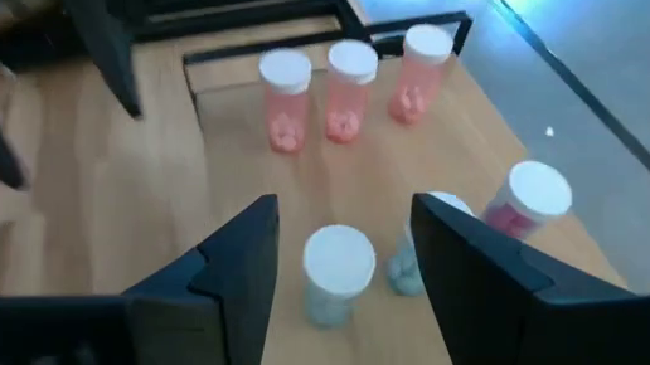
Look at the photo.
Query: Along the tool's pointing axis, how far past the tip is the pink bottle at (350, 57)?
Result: 0.121 m ahead.
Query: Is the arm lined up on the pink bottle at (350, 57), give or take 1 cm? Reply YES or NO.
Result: NO.
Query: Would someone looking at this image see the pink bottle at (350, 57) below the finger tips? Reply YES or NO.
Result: NO.
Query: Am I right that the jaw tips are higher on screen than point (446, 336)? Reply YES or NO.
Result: YES.
